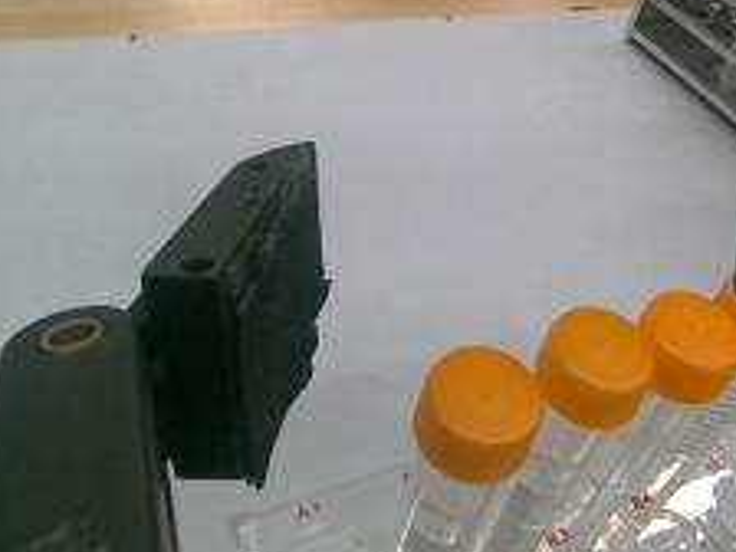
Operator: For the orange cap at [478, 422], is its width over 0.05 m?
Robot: No
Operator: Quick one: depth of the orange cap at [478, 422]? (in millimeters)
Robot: 115 mm
